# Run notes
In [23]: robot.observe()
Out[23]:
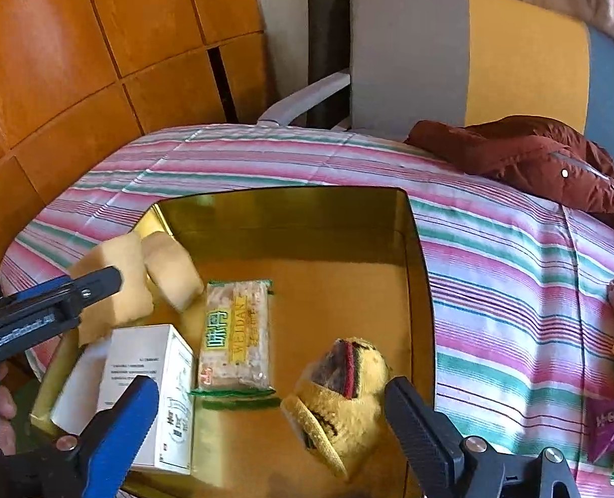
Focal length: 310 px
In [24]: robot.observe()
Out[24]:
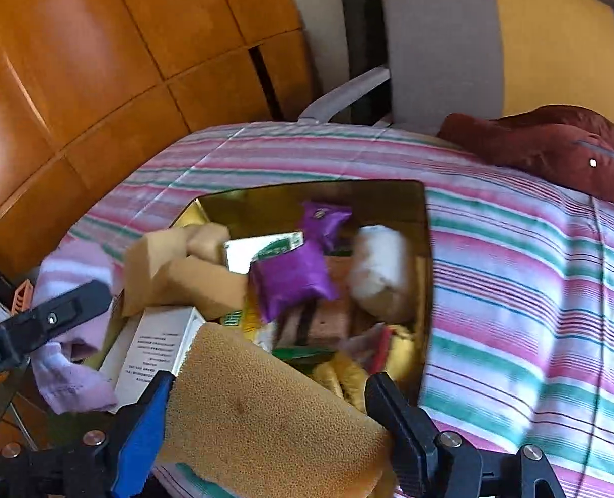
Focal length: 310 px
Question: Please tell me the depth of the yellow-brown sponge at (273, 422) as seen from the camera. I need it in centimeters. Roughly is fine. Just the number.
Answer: 8

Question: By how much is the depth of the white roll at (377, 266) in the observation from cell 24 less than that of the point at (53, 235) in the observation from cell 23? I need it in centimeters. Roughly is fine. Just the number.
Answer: 20

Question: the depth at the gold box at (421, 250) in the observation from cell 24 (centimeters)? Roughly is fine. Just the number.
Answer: 24

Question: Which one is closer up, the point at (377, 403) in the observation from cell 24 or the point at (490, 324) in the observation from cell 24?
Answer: point at (377, 403) in the observation from cell 24

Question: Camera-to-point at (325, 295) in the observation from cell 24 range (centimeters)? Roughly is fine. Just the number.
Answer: 23

